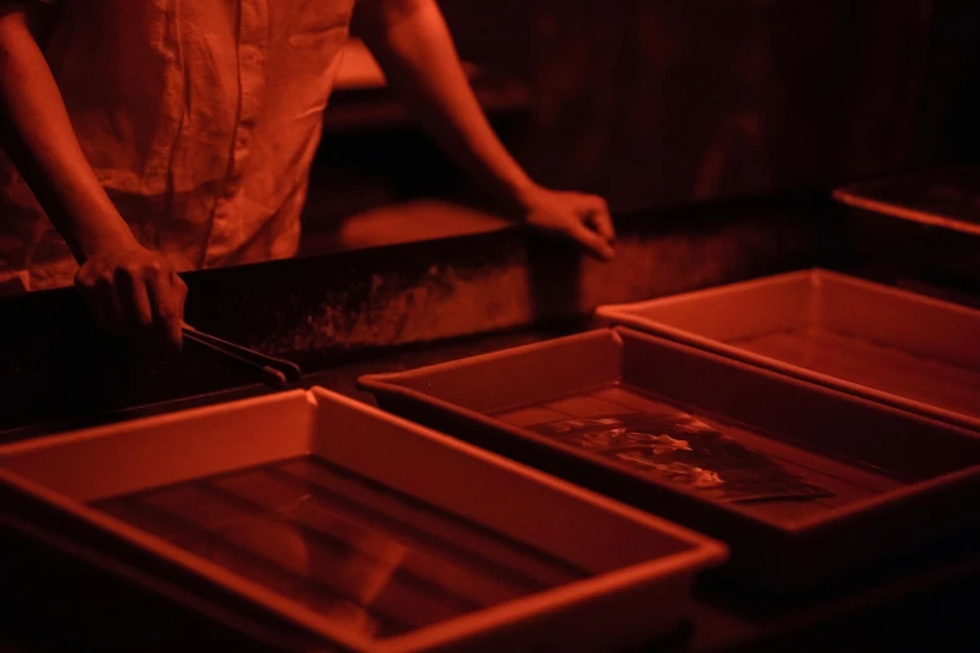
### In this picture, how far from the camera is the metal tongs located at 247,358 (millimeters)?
1646 mm.

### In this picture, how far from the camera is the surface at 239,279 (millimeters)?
1811 mm.

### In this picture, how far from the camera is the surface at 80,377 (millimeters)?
1738 mm.

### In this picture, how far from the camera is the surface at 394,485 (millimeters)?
1641 mm.

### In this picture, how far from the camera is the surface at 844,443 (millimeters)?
1751 mm.

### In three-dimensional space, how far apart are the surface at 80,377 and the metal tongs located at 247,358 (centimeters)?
18.9 cm.

